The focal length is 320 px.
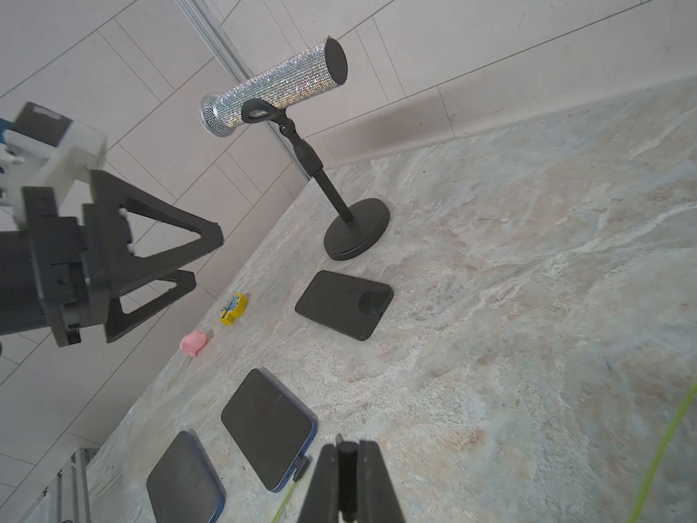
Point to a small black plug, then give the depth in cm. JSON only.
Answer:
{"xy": [347, 468], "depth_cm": 8.6}

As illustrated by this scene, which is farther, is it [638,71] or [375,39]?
[375,39]

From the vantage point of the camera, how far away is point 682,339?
0.664 ft

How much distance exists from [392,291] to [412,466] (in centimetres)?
17.6

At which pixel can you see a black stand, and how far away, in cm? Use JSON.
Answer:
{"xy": [356, 236], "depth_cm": 47.4}

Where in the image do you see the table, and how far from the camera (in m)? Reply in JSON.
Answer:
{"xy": [546, 221], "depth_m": 0.320}

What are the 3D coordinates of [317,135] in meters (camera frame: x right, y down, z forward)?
(-0.072, -0.263, 0.735)

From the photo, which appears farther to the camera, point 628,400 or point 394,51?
point 394,51

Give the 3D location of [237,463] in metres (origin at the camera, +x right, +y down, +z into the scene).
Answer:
(-0.125, 0.212, 0.348)

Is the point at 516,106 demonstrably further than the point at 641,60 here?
Yes

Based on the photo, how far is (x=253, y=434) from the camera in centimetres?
34.9

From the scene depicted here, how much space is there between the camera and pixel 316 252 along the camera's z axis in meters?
0.546

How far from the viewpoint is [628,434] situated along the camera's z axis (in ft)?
0.614

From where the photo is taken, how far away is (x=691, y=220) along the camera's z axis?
0.246 meters

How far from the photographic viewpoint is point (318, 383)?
13.94 inches

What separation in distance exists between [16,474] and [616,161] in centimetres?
97.4

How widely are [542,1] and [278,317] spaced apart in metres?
0.488

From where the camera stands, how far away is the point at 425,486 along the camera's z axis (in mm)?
229

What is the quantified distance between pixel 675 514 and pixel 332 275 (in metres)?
0.370

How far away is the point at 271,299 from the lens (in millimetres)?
532

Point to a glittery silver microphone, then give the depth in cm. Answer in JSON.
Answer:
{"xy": [275, 91], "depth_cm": 35.6}
